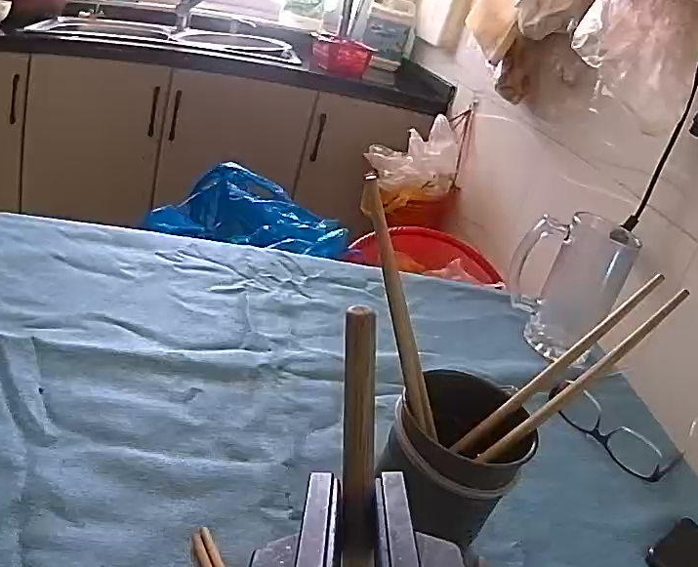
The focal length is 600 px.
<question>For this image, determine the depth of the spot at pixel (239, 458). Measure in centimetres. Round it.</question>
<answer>about 38 cm</answer>
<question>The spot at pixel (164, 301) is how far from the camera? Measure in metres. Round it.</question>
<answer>about 0.52 m</answer>
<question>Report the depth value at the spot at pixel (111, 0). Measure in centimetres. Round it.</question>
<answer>about 170 cm</answer>
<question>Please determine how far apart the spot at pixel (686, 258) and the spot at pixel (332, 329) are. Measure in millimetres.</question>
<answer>about 495 mm</answer>
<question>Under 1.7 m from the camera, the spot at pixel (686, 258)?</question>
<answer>yes</answer>
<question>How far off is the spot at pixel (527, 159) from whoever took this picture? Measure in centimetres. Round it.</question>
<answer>about 113 cm</answer>
